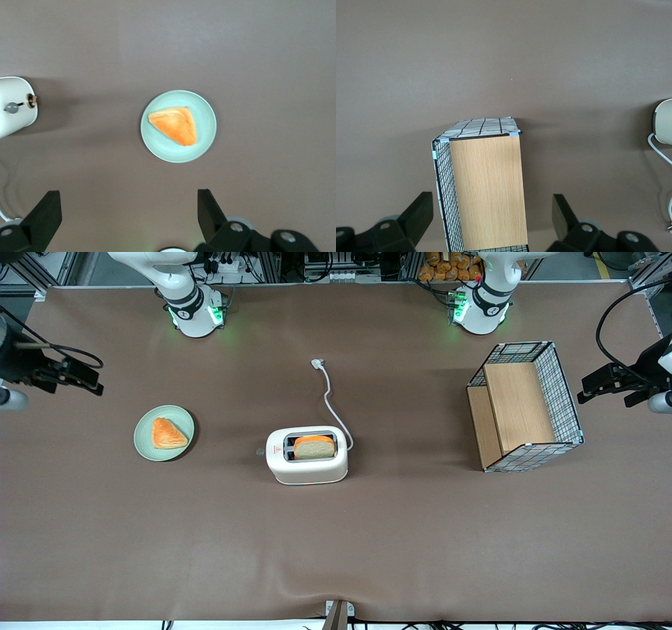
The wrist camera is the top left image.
What move in the plane perpendicular to the gripper's axis makes the tool tip face the toaster button near [11, 108] head-on (inches)? Reply in plain English.
Centering the claw on the toaster button near [11, 108] means moving it 10.7 inches left and 0.4 inches up.
Looking down the gripper's axis, how far ahead of the tips is the toaster button near [11, 108] (inches)? Reply in plain English.
Along the gripper's pointing direction, the toaster button near [11, 108] lies ahead of the fingertips by 12.9 inches.
